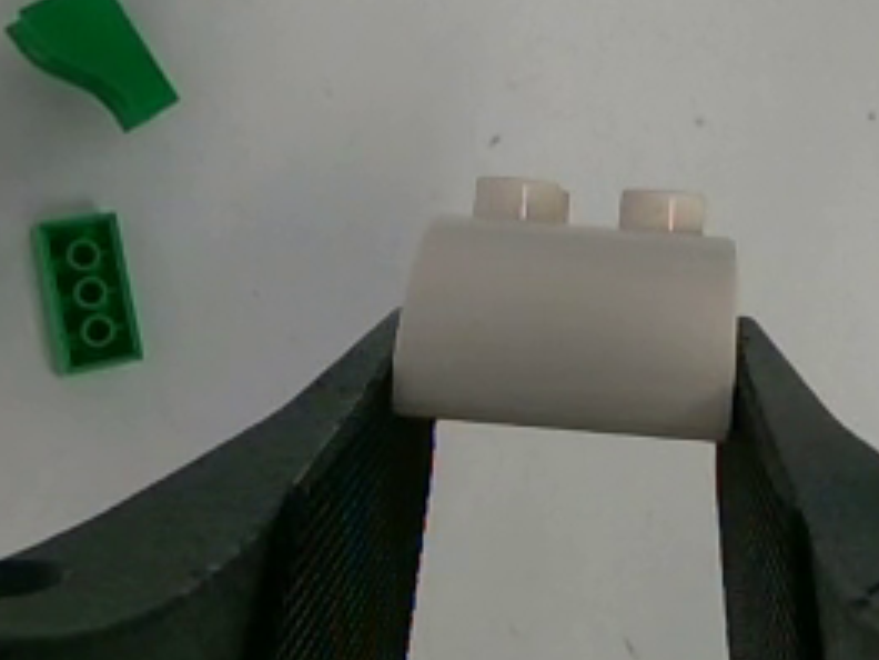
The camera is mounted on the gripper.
[request] What's the overall length of the pale two-studded brick seen at (564,325)?
[reply] 31 millimeters
[request] Width of the pale two-studded brick seen at (564,325) greater than 30 millimeters?
[reply] no
